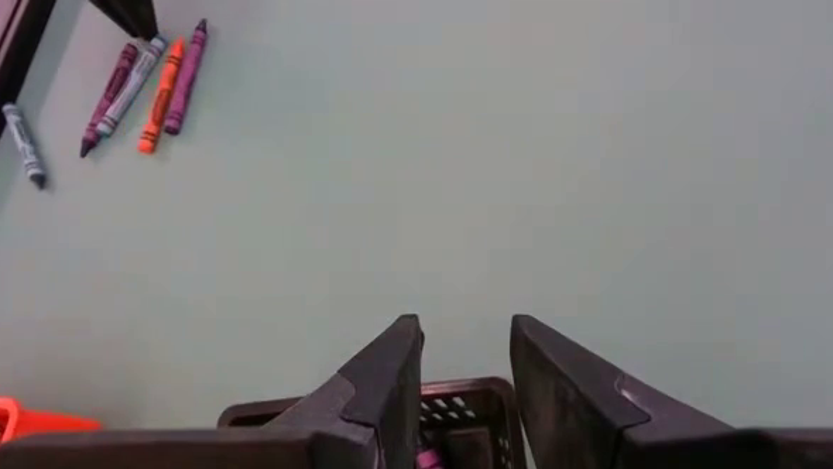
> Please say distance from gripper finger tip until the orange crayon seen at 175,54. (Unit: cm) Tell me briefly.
30.9 centimetres in a straight line.
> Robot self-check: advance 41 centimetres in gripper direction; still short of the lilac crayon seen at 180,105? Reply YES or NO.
NO
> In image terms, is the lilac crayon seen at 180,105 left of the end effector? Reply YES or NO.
YES
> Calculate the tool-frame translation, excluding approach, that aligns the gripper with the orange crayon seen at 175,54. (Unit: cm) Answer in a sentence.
Go 17.9 centimetres to the left and 8.1 centimetres up.
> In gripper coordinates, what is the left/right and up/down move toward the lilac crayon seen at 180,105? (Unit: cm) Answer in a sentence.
The in-plane displacement from the gripper axis to the lilac crayon seen at 180,105 amounts to 16.9 centimetres to the left and 4.8 centimetres up.
